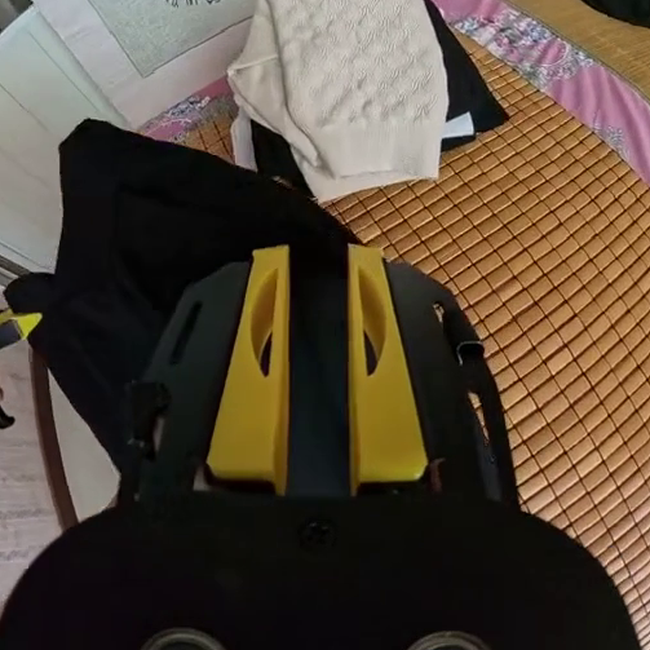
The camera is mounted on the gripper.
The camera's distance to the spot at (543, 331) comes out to 42.5 cm.
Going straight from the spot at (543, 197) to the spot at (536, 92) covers 24.0 cm.
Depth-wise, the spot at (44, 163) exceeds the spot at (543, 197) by 24.7 cm.
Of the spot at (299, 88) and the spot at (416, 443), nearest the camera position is the spot at (416, 443).
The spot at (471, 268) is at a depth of 46.6 cm.
